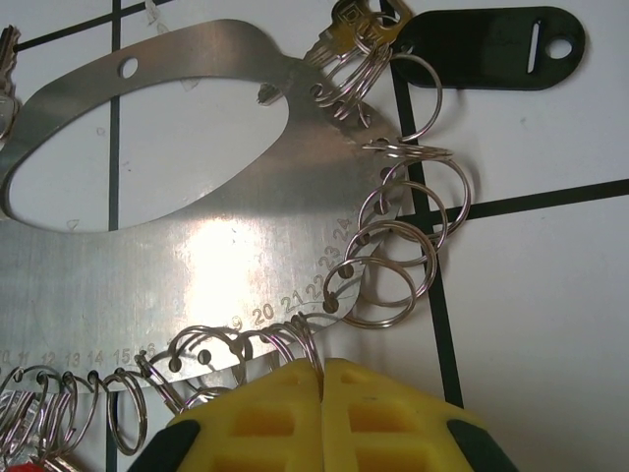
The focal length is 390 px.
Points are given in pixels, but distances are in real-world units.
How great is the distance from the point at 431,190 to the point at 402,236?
0.048 ft

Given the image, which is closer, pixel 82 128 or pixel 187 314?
pixel 187 314

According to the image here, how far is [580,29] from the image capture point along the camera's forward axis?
10.1 cm

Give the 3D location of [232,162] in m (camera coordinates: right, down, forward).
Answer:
(-0.026, -0.025, 0.123)

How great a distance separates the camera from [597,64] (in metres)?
0.100

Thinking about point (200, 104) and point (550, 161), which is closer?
point (550, 161)

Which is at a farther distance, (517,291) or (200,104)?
(200,104)

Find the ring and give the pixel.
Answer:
[301, 338]

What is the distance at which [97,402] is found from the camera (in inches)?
4.71

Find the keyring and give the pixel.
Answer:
(206, 330)

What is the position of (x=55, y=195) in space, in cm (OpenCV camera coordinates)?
(-9.4, -1.6, 14.0)

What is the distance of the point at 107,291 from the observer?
0.126m

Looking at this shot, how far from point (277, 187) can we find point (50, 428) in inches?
4.13

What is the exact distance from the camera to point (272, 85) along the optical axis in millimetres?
124

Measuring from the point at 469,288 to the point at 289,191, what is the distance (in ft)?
0.184

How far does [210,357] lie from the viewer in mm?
111

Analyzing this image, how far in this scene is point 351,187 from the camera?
0.359 feet

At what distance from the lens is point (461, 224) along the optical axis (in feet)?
0.333

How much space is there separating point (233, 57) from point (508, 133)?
9.0 cm
